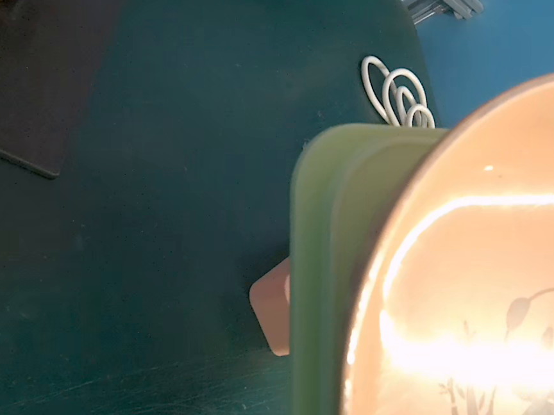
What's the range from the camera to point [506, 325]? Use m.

0.132 m

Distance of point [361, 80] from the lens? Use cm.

44.9 cm

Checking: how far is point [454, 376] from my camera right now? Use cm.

13.0 cm

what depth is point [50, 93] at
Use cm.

21.5 cm

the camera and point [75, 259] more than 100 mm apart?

yes

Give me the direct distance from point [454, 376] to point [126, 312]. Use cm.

15.4 cm

